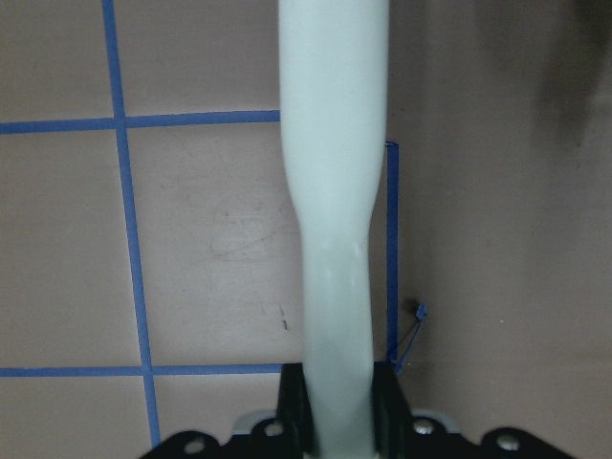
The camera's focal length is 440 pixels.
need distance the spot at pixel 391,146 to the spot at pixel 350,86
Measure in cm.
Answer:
That's roughly 26.1 cm.
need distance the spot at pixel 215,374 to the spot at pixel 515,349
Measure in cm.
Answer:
That's roughly 29.2 cm.
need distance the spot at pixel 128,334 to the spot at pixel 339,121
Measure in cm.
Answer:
That's roughly 37.3 cm.
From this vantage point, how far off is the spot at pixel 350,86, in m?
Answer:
It's roughly 0.139 m from the lens.
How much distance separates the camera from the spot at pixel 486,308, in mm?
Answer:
It's 417 mm away.
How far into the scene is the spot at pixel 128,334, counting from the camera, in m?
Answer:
Somewhere near 0.433 m.
